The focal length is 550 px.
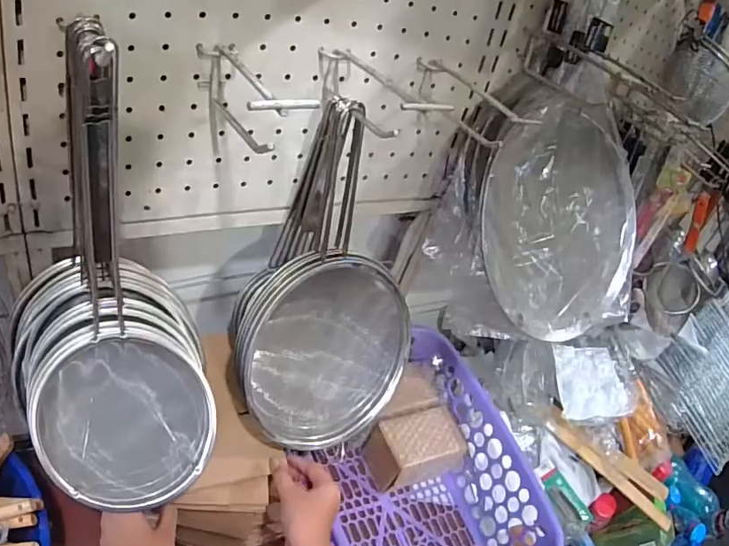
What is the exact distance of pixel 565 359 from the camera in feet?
3.233

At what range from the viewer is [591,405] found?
3.054 feet

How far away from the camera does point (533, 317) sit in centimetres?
65.9

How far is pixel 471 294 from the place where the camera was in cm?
63.3

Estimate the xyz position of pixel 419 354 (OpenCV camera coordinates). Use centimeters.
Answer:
(9.3, 13.0, 89.3)

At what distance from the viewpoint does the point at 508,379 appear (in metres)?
0.908

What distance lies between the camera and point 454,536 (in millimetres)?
767

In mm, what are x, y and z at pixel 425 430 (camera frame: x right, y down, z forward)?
(101, 234, 808)

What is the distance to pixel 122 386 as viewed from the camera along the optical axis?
0.437 metres

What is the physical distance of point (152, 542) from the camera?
0.436m

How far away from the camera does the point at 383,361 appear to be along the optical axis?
646mm

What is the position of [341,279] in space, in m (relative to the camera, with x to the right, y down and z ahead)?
(-0.026, 0.008, 0.617)
